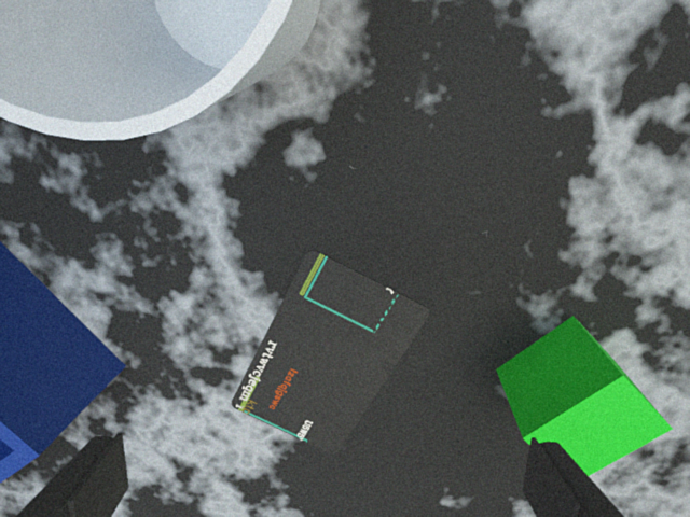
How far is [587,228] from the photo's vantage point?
15.7 centimetres

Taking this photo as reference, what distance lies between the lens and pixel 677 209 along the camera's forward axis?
5.97 inches

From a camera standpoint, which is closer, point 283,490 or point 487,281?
point 487,281

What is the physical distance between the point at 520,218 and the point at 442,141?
0.040 m

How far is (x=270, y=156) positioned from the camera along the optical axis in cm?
15.9

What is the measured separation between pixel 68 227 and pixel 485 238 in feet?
0.535

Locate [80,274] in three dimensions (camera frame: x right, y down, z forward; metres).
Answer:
(-0.110, 0.007, 0.183)

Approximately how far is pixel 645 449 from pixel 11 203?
0.919ft

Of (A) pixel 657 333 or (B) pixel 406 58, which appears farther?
(A) pixel 657 333

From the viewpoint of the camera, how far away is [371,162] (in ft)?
0.511

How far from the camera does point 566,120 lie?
0.145 meters

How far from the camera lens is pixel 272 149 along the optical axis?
158 mm

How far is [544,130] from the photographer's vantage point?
0.147 m

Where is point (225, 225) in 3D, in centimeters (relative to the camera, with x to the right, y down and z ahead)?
(-4.6, -1.3, 16.9)

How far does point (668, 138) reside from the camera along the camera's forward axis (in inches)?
5.68

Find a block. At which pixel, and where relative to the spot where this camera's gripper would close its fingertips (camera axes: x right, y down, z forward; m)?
(579, 399), offset (0.078, -0.004, 0.034)

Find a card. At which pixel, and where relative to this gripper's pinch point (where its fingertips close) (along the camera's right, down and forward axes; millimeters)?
(327, 352), offset (-4, -9, 79)

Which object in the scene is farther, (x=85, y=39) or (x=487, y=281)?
(x=487, y=281)

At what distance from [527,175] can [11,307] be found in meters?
0.198
